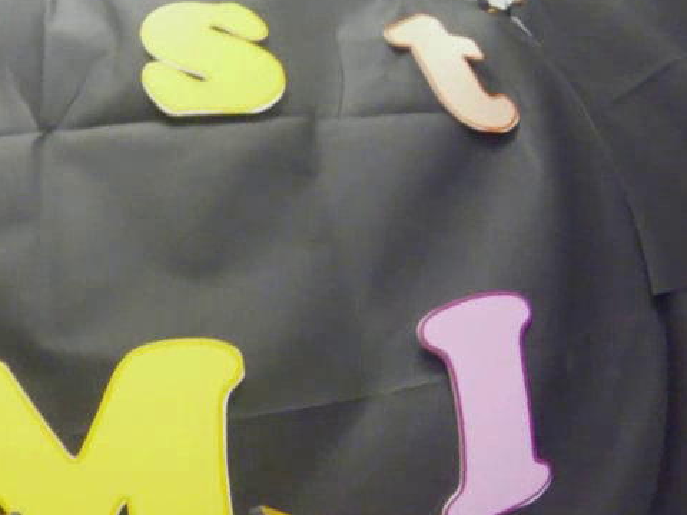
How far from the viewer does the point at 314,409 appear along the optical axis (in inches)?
17.12

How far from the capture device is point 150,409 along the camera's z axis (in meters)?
0.373

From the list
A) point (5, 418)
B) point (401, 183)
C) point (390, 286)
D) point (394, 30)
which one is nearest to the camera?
point (5, 418)

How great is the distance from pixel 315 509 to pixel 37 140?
56.4 cm

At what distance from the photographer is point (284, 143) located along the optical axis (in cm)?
54.9

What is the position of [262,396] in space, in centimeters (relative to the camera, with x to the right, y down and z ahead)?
(-7.3, 15.2, 42.1)

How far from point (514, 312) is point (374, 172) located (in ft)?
0.843

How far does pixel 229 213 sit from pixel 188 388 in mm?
216

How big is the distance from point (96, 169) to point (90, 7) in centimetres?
35.3

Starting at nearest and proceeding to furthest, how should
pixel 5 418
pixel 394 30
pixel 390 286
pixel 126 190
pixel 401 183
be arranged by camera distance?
pixel 5 418
pixel 126 190
pixel 390 286
pixel 401 183
pixel 394 30

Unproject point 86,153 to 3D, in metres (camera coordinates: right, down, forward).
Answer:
(-0.280, -0.145, 0.452)

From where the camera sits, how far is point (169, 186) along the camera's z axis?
0.473 meters

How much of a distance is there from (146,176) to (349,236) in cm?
24.1

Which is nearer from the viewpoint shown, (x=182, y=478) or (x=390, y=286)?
(x=182, y=478)

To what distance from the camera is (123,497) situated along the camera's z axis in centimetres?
33.2

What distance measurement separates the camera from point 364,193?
557mm

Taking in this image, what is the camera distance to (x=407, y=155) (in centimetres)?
59.5

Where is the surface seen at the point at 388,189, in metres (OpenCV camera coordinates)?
(0.061, -0.094, 0.569)

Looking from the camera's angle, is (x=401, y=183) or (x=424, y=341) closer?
(x=424, y=341)

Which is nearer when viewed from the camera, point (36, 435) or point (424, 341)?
point (36, 435)

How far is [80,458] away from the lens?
0.328 metres

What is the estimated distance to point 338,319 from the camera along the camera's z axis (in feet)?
1.584

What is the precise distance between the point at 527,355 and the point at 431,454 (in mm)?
182
